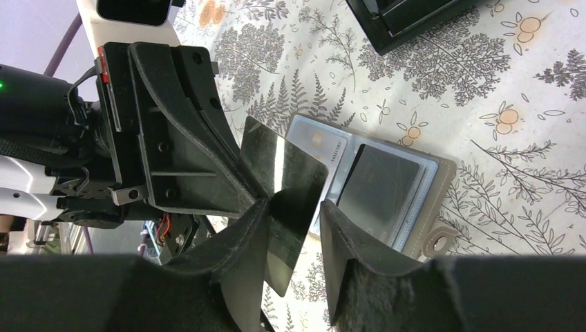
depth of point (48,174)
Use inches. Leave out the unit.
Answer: 10.0
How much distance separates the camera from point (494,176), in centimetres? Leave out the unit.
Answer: 19.1
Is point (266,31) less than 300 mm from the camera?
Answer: No
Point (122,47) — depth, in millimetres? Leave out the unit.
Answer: 170
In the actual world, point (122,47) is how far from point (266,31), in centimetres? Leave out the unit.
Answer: 23.3
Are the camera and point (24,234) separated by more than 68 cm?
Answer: Yes
